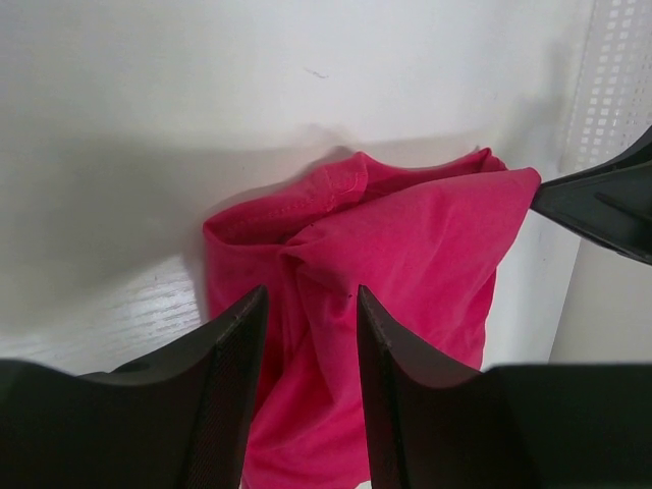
<question>Can you tell me whether the spot at [645, 334] or the crimson shirt located at [408, 256] is closer to the camera?</question>
<answer>the crimson shirt located at [408, 256]</answer>
<question>Next: depth of the spot at [623, 227] minus depth of the spot at [503, 472].</question>
<answer>about 232 millimeters</answer>
<question>From the spot at [596, 405], how far is the crimson shirt located at [408, 256]?</question>
<answer>about 158 millimeters</answer>
<question>Given the spot at [260, 84] and the spot at [115, 266], return the one farther from the camera.</question>
<answer>the spot at [260, 84]</answer>
<question>Which is closer to the camera if you compare the spot at [352, 362] and the spot at [596, 405]?</question>
<answer>the spot at [596, 405]</answer>
